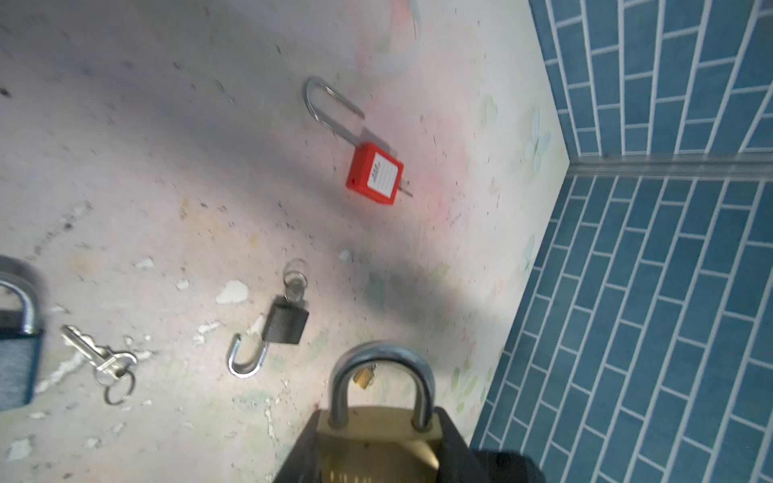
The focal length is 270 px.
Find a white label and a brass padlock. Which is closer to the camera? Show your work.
White label: at (382, 178), depth ≈ 24.6 cm
Brass padlock: at (379, 443), depth ≈ 7.7 cm
Depths: 7.7 < 24.6
Closer to the camera: brass padlock
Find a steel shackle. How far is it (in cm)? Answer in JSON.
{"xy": [371, 353], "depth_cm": 7.2}
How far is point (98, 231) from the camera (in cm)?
14.7
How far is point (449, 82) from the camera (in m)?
0.309
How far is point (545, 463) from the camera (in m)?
0.585
